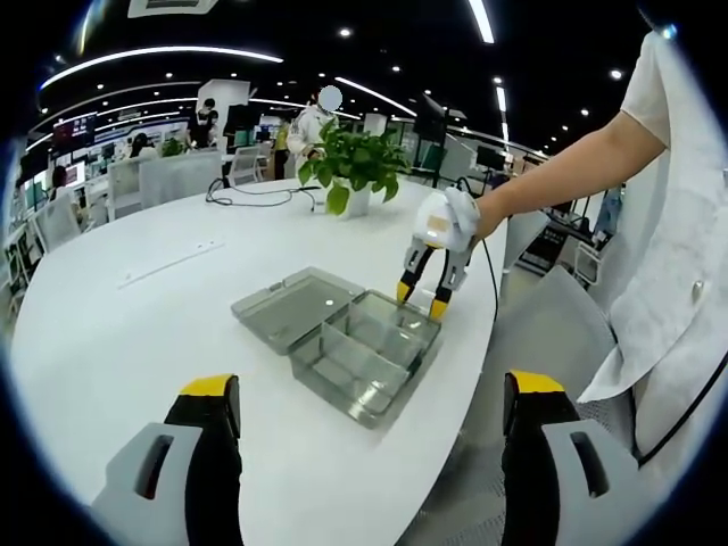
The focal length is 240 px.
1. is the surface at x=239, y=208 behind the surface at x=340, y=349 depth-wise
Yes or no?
Yes.
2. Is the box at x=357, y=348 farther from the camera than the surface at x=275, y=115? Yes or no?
No.
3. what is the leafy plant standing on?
the white table
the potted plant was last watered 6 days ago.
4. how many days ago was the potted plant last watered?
it was last watered 6 days ago.
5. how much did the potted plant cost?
i can't tell the plant's price from the photo.
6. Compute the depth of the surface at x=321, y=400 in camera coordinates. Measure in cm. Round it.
It's roughly 23 cm from the lens.
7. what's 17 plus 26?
it's 43
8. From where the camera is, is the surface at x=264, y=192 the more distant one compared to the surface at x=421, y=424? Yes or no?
Yes.
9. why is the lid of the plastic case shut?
it isn't shut, the lid of the plastic case is open.
